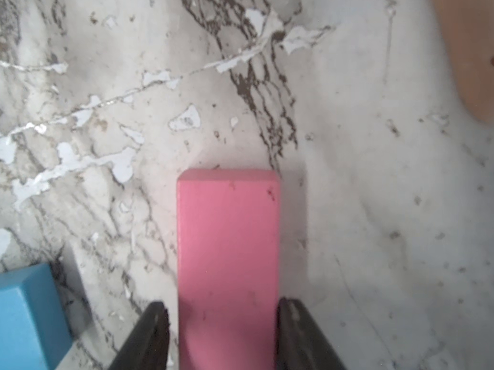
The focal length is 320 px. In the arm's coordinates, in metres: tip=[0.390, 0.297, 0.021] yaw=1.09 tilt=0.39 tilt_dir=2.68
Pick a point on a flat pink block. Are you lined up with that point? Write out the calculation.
Flat pink block: pixel (227, 247)
Spot straight below the gripper: (217, 322)
Offset right in the picture ≈ 0.003 m
Offset up in the picture ≈ 0.023 m
Picture right, in the arm's axes = (cos(yaw), sin(yaw)) = (cos(1.09), sin(1.09)) = (0.462, 0.887)
Picture up, in the arm's axes = (-sin(yaw), cos(yaw)) = (-0.887, 0.462)
Move = offset right × picture right + offset up × picture up = 0.003 × (0.462, 0.887) + 0.023 × (-0.887, 0.462) = (-0.019, 0.013) m
Goal = tip + move = (0.390, 0.297) + (-0.019, 0.013) = (0.371, 0.310) m
Distance to move = √((-0.019)² + 0.013²) = 0.023 m
Lined up (within 0.02 m)? 0.023 ≥ 0.02, so no
